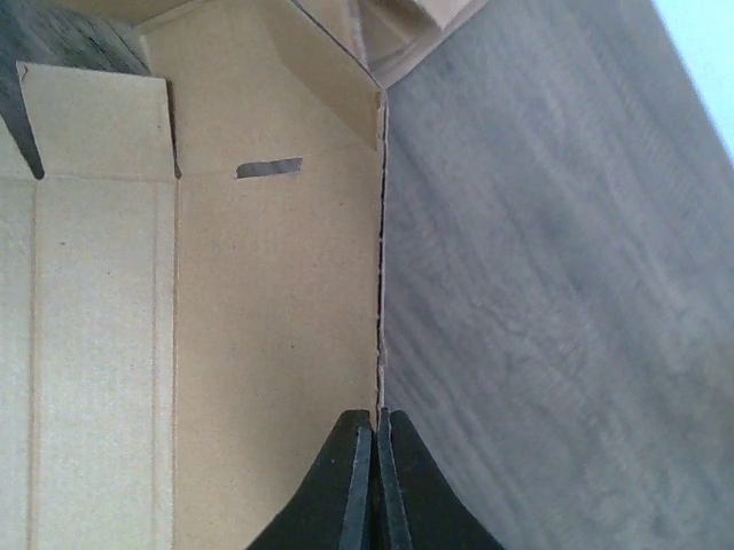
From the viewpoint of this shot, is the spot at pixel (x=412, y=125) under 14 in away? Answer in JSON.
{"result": true}
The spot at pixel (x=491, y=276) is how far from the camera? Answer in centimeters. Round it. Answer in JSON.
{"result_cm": 27}
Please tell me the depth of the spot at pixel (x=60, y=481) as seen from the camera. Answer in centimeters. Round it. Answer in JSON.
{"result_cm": 17}
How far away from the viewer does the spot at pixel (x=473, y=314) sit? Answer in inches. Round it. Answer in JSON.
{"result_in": 10}
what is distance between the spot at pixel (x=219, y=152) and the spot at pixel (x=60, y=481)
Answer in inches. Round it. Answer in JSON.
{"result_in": 6}
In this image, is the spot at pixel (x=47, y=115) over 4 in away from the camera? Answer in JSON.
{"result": true}
